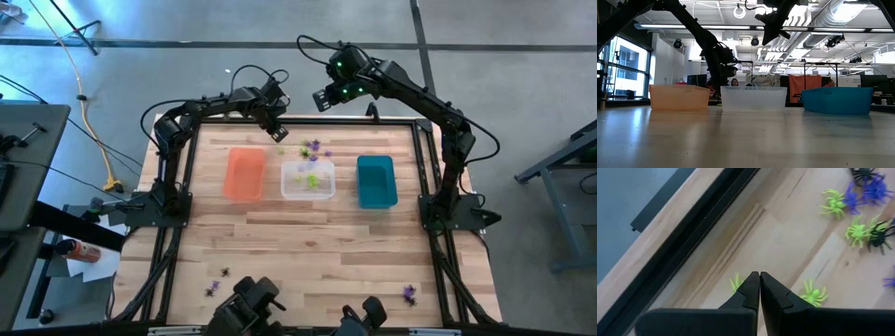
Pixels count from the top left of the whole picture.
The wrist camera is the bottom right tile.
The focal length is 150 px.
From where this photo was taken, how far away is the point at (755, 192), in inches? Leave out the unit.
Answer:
5.5
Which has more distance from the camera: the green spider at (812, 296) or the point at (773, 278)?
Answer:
green spider at (812, 296)
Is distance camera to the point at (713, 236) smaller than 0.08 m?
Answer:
No.
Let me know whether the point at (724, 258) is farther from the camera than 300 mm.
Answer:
No.
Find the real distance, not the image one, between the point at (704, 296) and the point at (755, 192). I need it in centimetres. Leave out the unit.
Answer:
10.5
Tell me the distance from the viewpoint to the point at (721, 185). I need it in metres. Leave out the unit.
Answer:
0.124
